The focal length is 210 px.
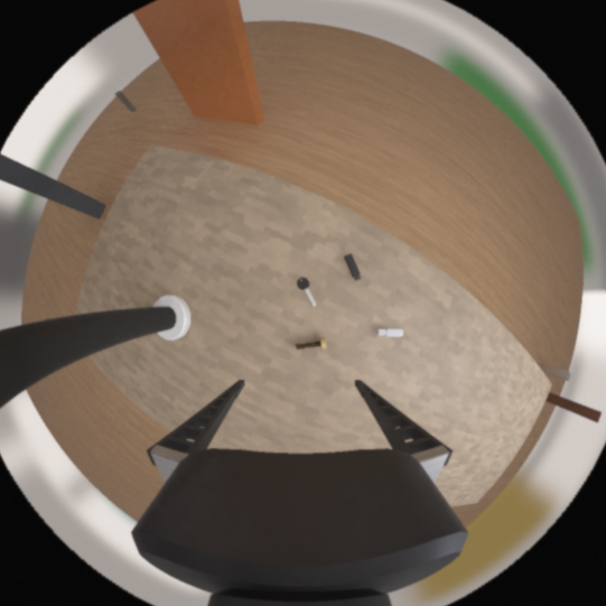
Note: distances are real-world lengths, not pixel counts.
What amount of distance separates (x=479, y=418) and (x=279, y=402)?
22.23 inches

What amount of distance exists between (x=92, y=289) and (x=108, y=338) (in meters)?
0.421

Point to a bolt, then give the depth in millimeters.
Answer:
(311, 344), 355 millimeters

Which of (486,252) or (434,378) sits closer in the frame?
(434,378)

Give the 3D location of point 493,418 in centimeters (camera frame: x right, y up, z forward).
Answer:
(58.4, -35.1, 37.6)

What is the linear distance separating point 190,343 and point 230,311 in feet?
0.357

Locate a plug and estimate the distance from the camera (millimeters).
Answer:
(352,267), 361 millimeters

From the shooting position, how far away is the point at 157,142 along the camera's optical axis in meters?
1.171

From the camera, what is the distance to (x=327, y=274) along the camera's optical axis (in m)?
0.370

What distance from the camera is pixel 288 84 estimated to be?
1.174 metres

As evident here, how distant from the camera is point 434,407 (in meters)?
0.373

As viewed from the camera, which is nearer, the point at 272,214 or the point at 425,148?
the point at 272,214

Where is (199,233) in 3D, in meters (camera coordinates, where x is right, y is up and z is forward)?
(-0.206, 0.139, 0.367)

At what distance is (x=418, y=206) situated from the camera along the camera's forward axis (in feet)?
3.906

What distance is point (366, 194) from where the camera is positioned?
46.77 inches

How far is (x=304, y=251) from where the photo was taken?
36.9cm

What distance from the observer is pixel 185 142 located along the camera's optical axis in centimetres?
117.4

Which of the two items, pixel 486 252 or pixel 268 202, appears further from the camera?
pixel 486 252

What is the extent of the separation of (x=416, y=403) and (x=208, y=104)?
6.986 ft

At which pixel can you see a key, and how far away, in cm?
(305, 287), 36.6 cm
